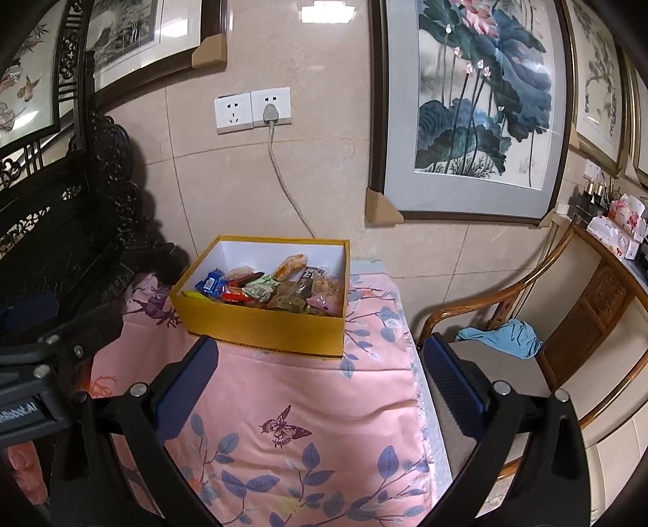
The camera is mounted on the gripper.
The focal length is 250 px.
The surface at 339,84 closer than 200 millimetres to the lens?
no
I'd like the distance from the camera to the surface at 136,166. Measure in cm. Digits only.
48.1
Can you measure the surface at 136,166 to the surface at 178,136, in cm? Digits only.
15.6
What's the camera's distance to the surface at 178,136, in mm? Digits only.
458
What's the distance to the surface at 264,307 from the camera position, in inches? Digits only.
19.4
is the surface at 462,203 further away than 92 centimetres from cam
no
